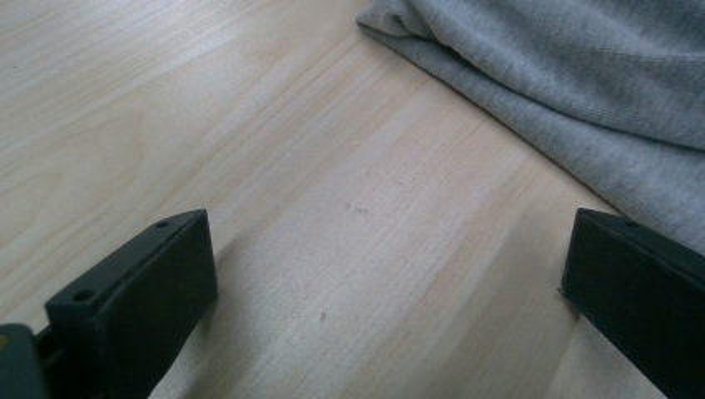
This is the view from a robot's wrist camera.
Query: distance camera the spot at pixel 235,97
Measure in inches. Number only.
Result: 5.0
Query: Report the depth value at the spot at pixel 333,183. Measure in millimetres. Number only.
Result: 112
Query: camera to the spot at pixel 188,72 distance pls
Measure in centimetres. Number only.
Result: 13.2
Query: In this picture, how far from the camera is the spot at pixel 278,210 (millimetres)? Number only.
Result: 108
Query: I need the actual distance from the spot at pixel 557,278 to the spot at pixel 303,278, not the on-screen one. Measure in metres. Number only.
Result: 0.070
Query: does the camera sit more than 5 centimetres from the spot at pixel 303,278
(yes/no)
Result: Yes.
